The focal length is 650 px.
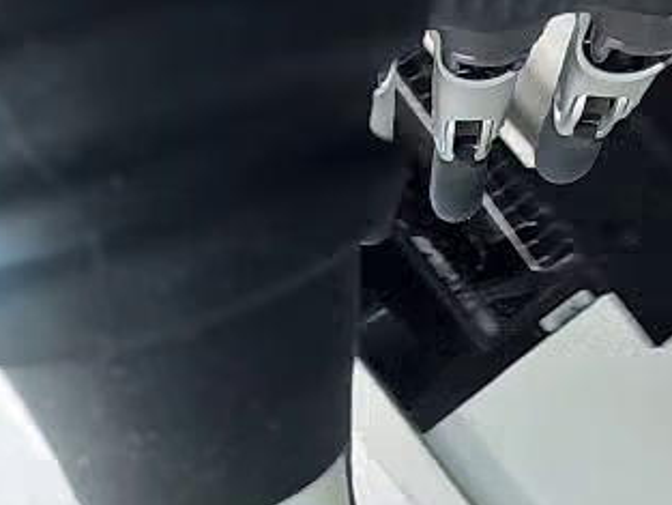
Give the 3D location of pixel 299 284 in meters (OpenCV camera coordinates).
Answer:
(-0.003, 0.003, 0.058)

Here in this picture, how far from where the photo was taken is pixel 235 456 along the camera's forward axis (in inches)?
2.33

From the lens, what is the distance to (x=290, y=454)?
62mm

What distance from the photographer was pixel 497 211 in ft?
2.376

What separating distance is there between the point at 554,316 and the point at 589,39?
618 mm

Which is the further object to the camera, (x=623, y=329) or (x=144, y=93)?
(x=623, y=329)

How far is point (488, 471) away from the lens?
67.6 centimetres

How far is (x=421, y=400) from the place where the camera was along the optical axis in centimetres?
67.8

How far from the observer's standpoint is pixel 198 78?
0.050 metres

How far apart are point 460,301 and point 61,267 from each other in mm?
675

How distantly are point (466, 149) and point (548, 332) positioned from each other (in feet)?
1.905

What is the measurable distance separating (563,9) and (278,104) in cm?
5.4

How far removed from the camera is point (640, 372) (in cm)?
72.4

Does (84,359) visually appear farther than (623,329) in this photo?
No

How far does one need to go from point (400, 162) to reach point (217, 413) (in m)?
0.030

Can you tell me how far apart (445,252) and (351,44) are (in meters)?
0.665

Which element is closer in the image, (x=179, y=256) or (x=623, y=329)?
(x=179, y=256)

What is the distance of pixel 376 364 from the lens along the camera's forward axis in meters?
0.678

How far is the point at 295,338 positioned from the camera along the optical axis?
0.195ft

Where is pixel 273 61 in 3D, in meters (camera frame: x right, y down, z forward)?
(-0.005, -0.015, 0.053)

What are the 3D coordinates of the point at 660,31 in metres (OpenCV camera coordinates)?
(0.049, -0.033, 0.110)
